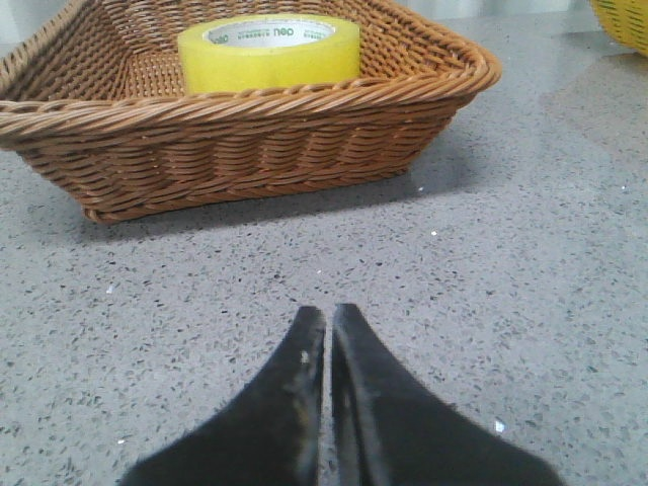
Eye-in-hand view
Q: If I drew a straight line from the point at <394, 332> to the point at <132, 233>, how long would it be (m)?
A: Approximately 0.135 meters
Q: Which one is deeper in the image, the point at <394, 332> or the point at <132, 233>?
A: The point at <132, 233>
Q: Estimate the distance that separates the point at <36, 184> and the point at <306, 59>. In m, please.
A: Approximately 0.164 meters
